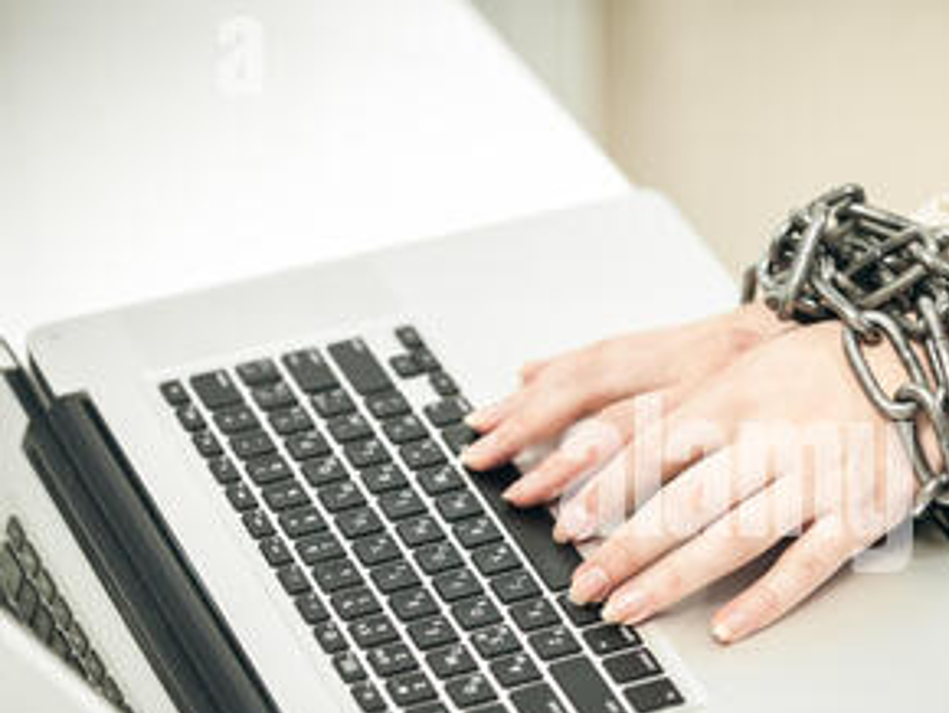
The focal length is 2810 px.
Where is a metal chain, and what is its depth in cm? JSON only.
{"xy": [931, 351], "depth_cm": 118.5}
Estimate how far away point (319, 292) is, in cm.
133.3
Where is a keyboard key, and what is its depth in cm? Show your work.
Location: (531, 531)
Endpoints: (482, 472), (567, 583)
Span in the image = √((567 − 482)² + (583 − 472)²) = 140 px
Actual span ≈ 5.9 cm
Depth = focal length × actual span ÷ span in the image = 2810 × 5.9 ÷ 140 = 118.4 cm
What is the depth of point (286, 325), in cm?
131.1
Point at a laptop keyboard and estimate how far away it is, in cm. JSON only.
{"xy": [410, 557], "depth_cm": 117.6}
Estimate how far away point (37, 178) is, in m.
1.464
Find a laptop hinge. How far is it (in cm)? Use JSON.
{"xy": [178, 626], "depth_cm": 114.1}
